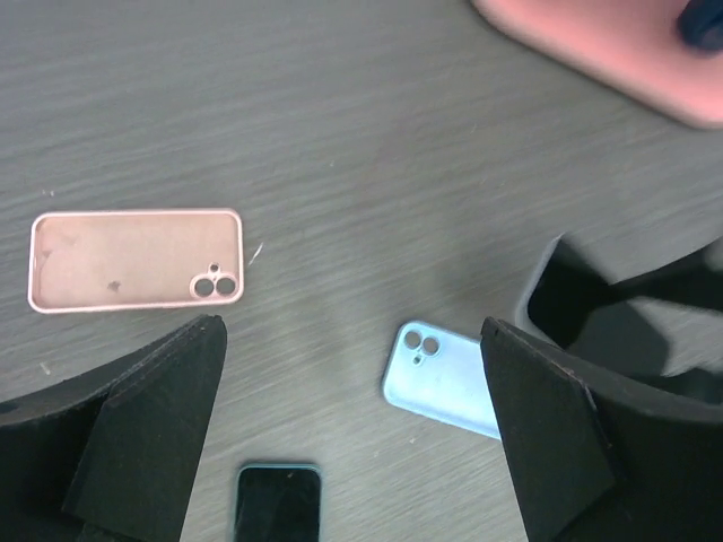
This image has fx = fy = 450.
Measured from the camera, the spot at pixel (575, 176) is 47.2 cm away.
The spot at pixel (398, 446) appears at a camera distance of 38.5 cm.
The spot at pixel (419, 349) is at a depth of 40.3 cm.
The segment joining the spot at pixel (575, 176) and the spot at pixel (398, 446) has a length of 33.3 cm.
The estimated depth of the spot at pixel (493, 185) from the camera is 45.0 cm.
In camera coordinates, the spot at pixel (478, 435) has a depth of 40.0 cm.
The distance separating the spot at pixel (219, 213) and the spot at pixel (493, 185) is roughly 26.8 cm.
